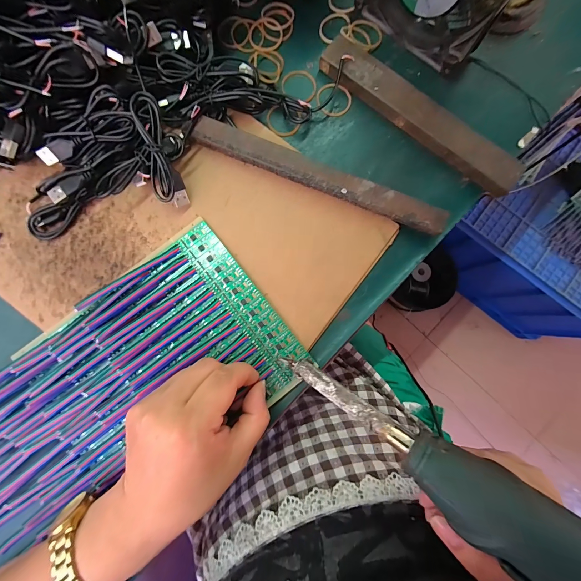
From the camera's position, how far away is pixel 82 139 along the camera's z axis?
0.227 m

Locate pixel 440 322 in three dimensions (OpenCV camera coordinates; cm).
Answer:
(53.1, 11.2, 100.5)

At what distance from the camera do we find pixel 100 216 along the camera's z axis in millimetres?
249

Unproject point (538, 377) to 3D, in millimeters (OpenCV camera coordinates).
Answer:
(891, 313, 1017)

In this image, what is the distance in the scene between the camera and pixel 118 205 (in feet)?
0.826

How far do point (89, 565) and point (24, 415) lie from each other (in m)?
0.121

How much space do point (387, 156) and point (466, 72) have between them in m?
0.112

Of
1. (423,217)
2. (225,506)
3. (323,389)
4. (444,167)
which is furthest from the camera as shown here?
(225,506)

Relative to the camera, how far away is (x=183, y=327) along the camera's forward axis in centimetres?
24.1

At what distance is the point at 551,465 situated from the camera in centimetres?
98.0

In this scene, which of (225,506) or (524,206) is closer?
(225,506)

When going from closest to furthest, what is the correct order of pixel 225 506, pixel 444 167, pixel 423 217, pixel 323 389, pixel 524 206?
pixel 323 389 → pixel 423 217 → pixel 444 167 → pixel 225 506 → pixel 524 206

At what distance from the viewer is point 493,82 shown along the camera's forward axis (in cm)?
26.7

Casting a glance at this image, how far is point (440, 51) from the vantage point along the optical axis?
257 mm

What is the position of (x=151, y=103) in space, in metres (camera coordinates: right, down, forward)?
(-0.109, -0.146, 0.221)

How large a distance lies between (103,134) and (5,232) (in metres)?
0.123

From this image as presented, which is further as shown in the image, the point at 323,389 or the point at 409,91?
the point at 409,91

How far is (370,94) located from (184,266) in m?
0.229

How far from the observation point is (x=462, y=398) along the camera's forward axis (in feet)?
3.317

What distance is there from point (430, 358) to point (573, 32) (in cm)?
91.3

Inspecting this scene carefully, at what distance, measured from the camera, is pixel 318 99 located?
26.7 centimetres

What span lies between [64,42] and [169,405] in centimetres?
26.2
